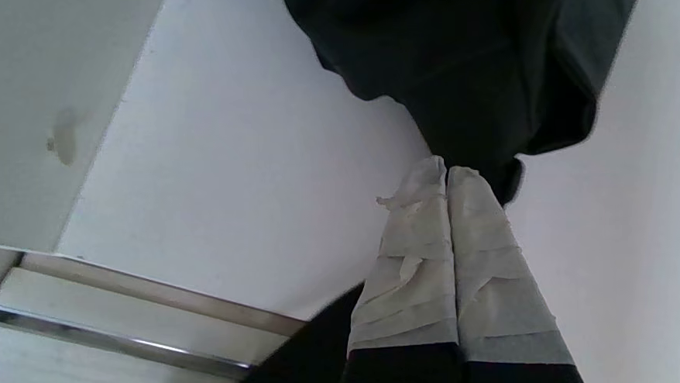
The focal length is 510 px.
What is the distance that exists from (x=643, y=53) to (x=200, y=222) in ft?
0.99

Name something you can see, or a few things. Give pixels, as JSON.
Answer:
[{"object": "big black textured cloth garment", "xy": [455, 13]}]

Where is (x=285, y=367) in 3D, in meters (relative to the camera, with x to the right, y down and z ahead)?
(-0.025, 0.084, 0.240)

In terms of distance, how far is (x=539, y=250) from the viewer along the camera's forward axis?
28.0cm

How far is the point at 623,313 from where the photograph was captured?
0.28 m

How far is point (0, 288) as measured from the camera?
0.750 feet

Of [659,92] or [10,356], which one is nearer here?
[10,356]

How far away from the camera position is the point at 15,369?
0.23 meters

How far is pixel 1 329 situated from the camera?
22.7cm

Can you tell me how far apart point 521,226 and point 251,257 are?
0.495 ft

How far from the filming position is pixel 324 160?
10.38 inches

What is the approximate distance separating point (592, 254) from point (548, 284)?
1.41 inches

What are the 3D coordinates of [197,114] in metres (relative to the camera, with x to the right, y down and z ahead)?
(-0.069, -0.038, 0.254)

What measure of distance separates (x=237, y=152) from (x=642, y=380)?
0.27 meters

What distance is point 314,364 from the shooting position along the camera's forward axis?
0.24 meters

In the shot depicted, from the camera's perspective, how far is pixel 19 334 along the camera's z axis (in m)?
0.23
